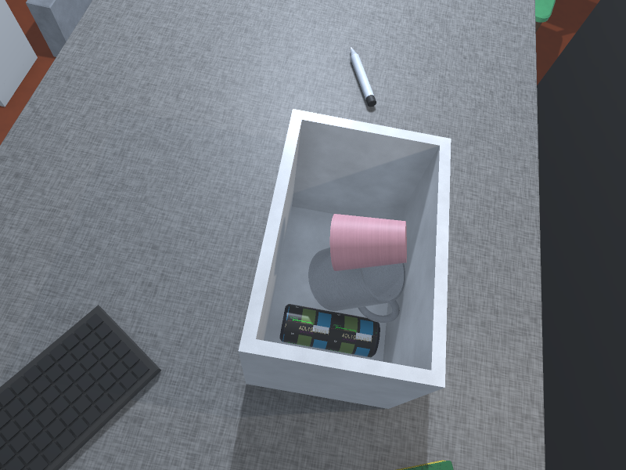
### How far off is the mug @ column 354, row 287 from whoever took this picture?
22.1 in from the camera.

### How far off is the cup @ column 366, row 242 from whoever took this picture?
19.6 in from the camera.

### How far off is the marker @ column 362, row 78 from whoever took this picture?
34.4 in from the camera.

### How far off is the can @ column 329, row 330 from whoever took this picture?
24.4 in from the camera.

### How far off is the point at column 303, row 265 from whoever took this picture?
28.0 in from the camera.

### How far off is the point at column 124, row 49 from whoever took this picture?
34.2 in from the camera.

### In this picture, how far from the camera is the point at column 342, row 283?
Depth: 22.6 in.

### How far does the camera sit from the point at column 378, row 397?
Around 22.0 in.

